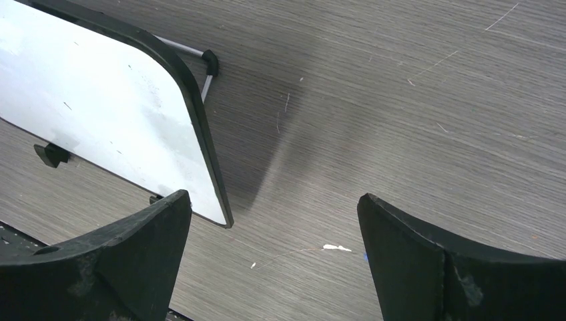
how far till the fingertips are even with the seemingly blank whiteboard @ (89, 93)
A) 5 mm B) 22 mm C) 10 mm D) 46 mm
D
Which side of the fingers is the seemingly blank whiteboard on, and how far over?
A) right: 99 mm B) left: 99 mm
B
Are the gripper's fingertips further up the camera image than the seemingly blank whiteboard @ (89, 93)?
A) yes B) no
B
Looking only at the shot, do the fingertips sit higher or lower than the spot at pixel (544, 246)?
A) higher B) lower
A
